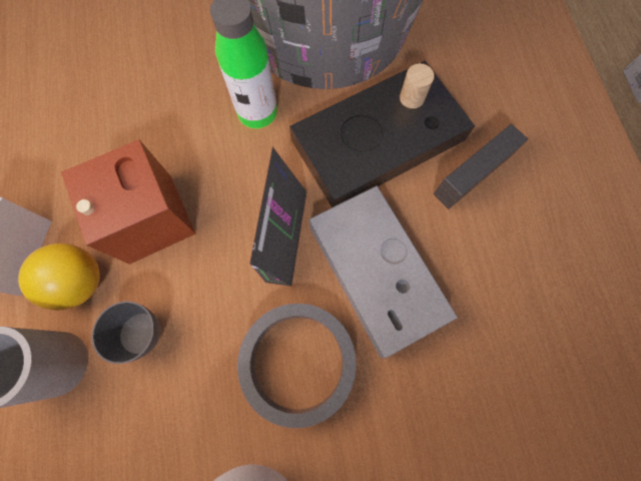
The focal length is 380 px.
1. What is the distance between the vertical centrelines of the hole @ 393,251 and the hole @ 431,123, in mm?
135 mm.
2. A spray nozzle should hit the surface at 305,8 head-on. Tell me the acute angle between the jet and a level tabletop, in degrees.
7°.
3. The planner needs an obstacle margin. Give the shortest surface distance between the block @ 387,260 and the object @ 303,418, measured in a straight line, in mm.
17 mm.
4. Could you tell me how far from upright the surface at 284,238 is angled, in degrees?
17°.
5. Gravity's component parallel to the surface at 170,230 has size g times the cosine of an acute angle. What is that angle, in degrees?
0°.
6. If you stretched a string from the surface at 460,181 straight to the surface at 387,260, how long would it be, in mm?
96 mm.
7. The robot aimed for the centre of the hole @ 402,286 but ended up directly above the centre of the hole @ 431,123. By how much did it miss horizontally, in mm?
163 mm.
